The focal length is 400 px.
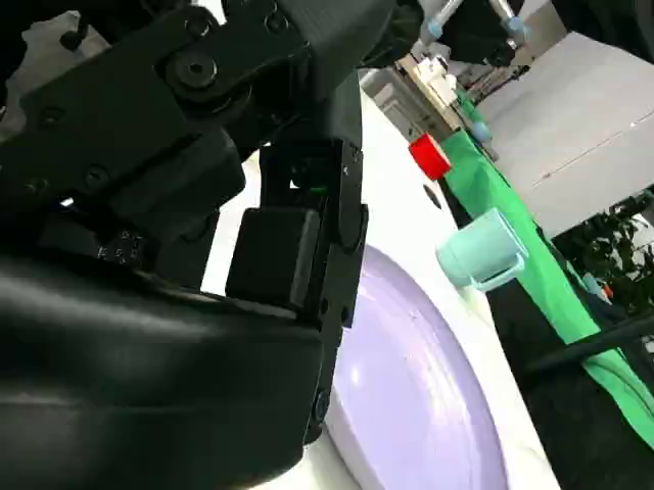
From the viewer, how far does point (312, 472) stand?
0.552 feet

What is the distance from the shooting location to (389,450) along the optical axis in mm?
211
